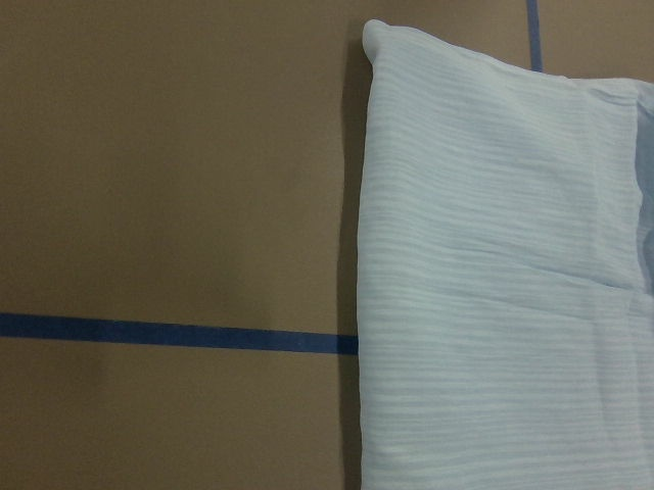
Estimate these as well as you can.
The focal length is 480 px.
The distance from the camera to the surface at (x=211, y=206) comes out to 9.3 inches.
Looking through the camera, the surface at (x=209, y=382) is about 8.6 inches away.
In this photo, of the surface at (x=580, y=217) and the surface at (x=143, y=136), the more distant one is the surface at (x=580, y=217).
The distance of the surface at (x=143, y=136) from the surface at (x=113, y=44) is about 2.0 inches.
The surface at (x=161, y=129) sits 9.4 inches from the camera.
